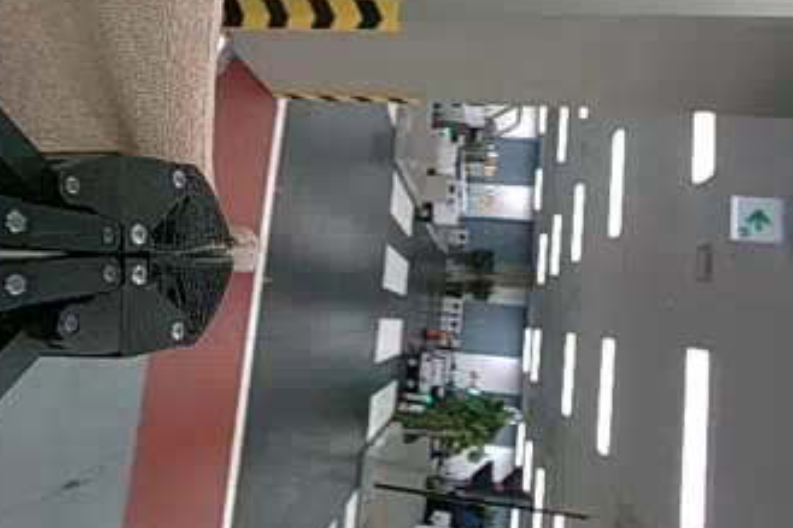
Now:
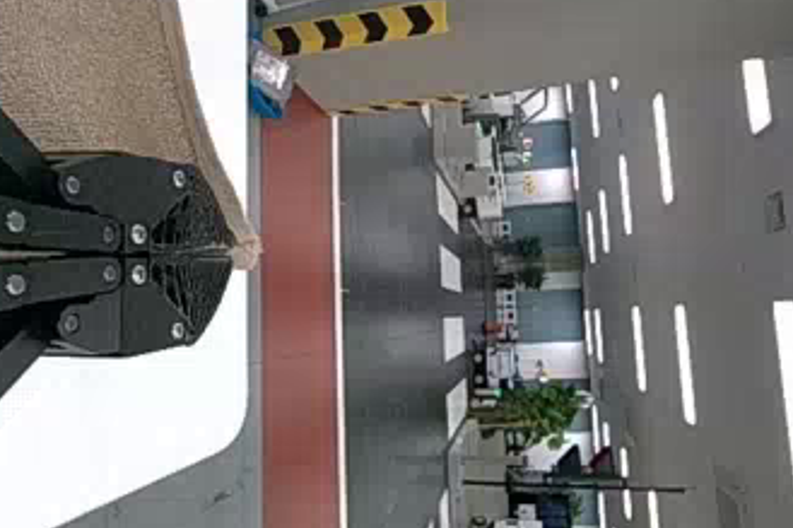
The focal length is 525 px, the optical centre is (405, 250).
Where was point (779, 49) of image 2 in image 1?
[726, 107]
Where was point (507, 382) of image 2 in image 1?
[438, 389]
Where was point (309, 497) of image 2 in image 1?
[190, 490]
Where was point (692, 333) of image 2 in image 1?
[617, 367]
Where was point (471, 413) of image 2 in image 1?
[396, 416]
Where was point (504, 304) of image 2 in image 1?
[450, 312]
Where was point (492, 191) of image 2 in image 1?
[451, 199]
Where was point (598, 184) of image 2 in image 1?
[555, 208]
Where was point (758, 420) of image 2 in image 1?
[660, 460]
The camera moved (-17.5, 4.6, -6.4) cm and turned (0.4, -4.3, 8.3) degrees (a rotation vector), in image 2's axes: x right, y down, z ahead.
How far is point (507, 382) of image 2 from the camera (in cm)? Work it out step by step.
Same point in image 1: (438, 389)
Lens distortion: small
Without the rotation = (438, 389) rotated by (-0.4, 4.3, -8.3) degrees = (498, 385)
Parallax in x = 498 - 507 = -9 px, too small to triangulate
Estimated depth ≈ 919.8 cm
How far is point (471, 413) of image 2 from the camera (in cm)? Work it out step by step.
Same point in image 1: (396, 416)
Lens distortion: small
Without the rotation = (396, 416) rotated by (-0.4, 4.3, -8.3) degrees = (460, 417)
Parallax in x = 460 - 471 = -11 px
Pixels from centre = 460 - 405 = 55 px
Depth = (focal length × move right - pixels from centre × move ahead) / parallax = (525 × (-17.5) - 55 × (-6.4)) / (-11) = (-9187.5 - (-352)) / (-11) = -8835.5 / (-11) = 803.2 cm
